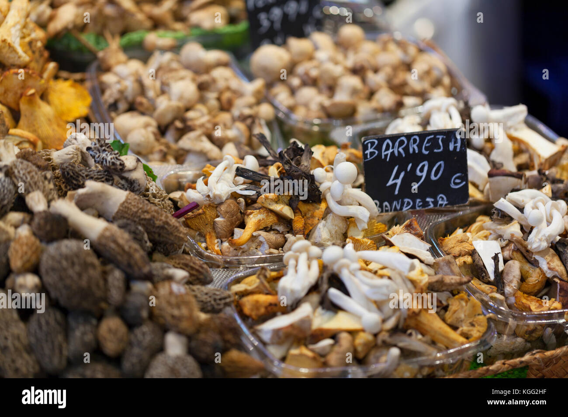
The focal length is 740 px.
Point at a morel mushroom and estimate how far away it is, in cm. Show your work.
Position in the image: (107, 239)
Opposite edges: (56, 201), (150, 273)
Size in pixels = sqrt((150 - 56)^2 + (273 - 201)^2) = 118 px
Physical size ≈ 8.4 cm
Distance = focal length * physical size / size in pixels = 740 * 8.4 / 118 = 52.7 cm
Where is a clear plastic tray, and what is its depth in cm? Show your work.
Position in the image: (368, 370)
Opposite edges: (244, 341), (484, 350)
Size in pixels = sqrt((484 - 244)^2 + (350 - 341)^2) = 240 px
Physical size ≈ 17.8 cm
Distance = focal length * physical size / size in pixels = 740 * 17.8 / 240 = 54.9 cm
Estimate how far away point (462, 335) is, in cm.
57.4
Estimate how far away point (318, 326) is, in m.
0.545
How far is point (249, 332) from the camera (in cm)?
55.1
